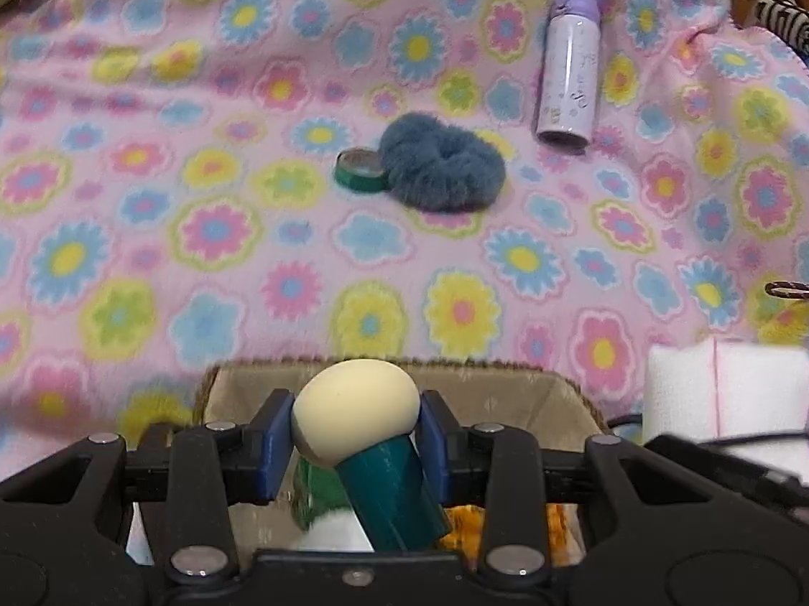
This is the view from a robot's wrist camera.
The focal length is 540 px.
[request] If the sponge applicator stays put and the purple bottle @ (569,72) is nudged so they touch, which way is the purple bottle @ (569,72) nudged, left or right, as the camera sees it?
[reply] Left.
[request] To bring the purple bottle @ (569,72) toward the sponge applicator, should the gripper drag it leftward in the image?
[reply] Yes.
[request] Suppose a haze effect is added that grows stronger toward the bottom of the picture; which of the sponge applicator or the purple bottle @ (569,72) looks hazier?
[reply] The sponge applicator.
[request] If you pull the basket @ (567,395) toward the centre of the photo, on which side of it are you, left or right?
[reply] Left.
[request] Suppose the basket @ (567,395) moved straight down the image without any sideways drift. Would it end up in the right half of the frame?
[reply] Yes.
